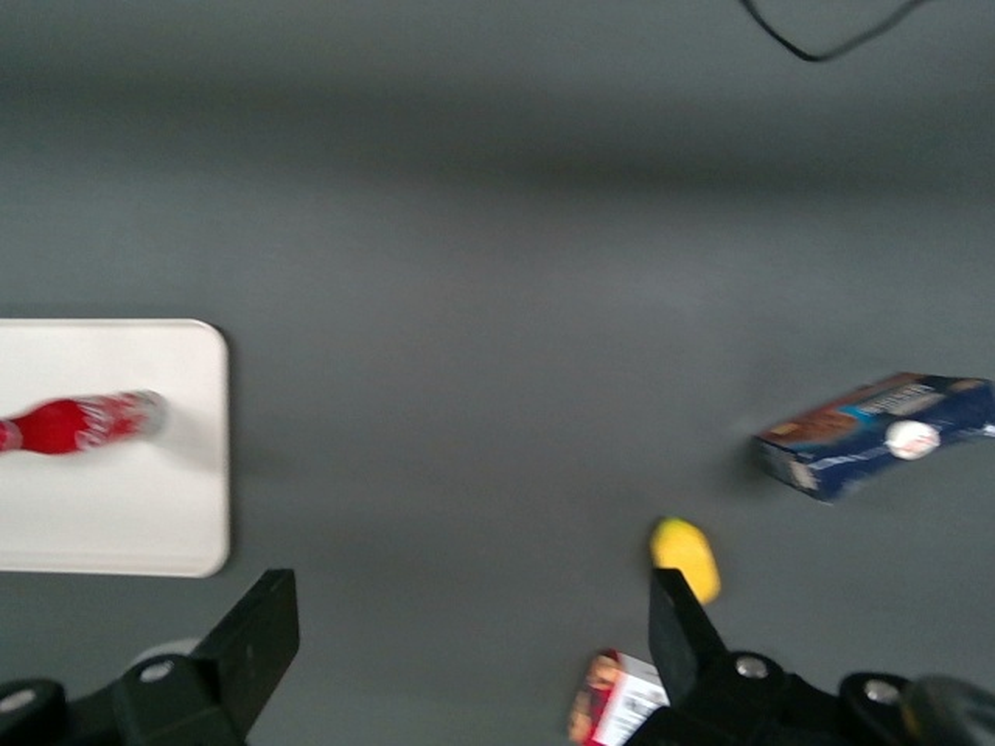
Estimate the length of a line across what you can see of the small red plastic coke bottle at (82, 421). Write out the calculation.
Physical size ≈ 4.6 cm
Endpoints: (80, 396), (85, 449)
Size in the image = √((85 − 80)² + (449 − 396)²) = 53 px
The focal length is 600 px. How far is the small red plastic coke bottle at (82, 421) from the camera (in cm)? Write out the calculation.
Depth = focal length × physical size ÷ size in the image = 600 × 4.6 ÷ 53 = 52.1 cm
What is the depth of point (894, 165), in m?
0.572
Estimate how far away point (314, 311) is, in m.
0.604
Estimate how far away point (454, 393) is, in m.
0.600
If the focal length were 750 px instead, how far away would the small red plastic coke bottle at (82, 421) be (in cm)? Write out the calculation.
Depth = focal length × physical size ÷ size in the image = 750 × 4.6 ÷ 53 = 65.1 cm
